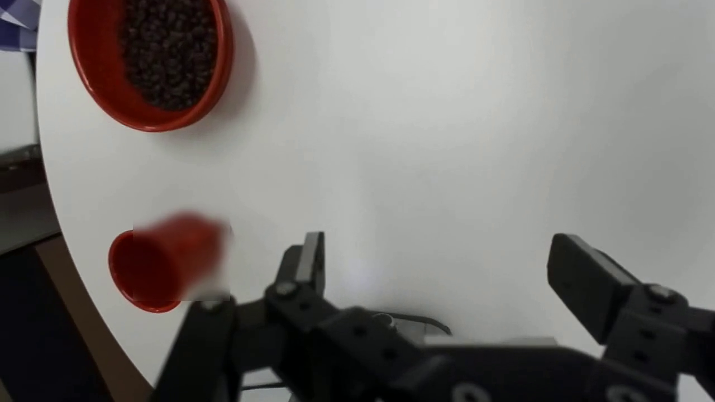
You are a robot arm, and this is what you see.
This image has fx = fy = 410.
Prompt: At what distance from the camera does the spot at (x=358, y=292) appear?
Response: About 44.9 centimeters

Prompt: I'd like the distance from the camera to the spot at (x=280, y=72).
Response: About 40.4 centimeters

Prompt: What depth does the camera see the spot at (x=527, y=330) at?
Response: About 40.8 centimeters

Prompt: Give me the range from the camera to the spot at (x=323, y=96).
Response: About 39.9 centimeters

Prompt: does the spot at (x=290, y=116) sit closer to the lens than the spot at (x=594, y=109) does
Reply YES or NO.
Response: NO

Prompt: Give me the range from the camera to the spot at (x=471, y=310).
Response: About 41.9 centimeters

